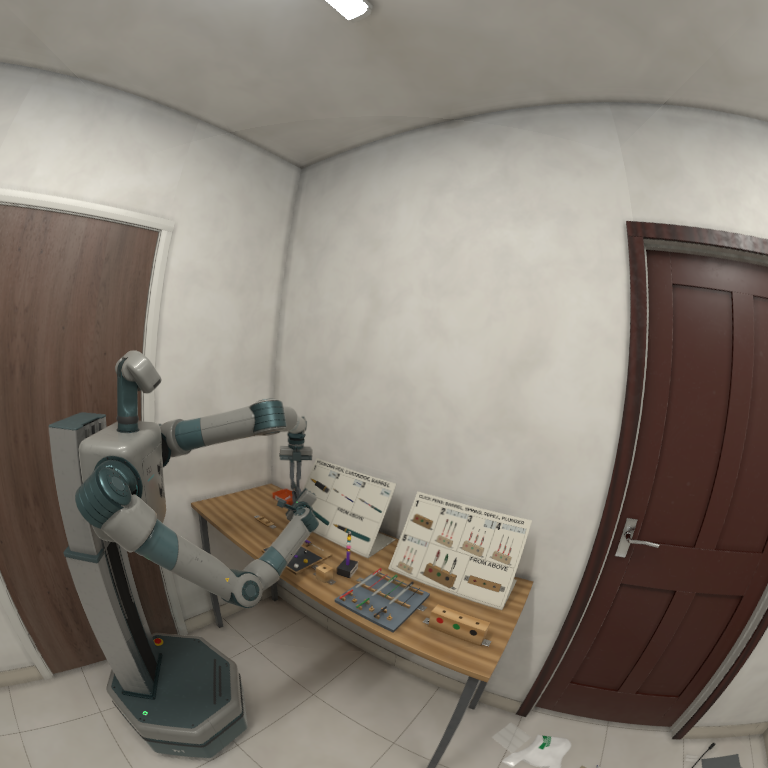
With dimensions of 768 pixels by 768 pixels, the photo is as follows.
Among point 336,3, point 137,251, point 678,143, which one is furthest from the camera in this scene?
point 137,251

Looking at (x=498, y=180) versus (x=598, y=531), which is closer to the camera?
(x=598, y=531)

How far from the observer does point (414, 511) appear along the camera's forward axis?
1147 mm

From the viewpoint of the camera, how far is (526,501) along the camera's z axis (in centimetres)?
103.6

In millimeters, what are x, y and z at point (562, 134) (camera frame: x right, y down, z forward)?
(660, -923, 901)

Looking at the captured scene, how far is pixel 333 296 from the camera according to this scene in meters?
1.504

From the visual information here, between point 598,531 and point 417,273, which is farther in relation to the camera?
point 417,273

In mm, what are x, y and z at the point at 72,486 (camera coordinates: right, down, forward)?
(-810, 267, 595)

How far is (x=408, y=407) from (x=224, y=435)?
67.6cm

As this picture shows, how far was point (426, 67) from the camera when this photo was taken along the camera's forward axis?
841mm

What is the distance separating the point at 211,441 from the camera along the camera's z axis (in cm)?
93.8

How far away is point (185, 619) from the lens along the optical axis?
4.227ft

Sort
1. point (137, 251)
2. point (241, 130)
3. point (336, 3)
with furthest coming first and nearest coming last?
1. point (241, 130)
2. point (137, 251)
3. point (336, 3)

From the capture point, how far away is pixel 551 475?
0.992 meters

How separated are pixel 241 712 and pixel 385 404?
4.648ft

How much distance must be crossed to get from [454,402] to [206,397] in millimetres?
1086

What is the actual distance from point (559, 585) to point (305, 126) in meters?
2.175

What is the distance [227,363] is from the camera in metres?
1.494

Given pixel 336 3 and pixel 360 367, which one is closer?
pixel 336 3

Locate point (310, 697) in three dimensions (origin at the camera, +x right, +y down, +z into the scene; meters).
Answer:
(-0.334, 1.427, 1.061)

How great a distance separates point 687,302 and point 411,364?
3.410 ft

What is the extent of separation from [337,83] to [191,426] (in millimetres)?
1362

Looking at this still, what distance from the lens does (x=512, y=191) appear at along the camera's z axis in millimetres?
1036
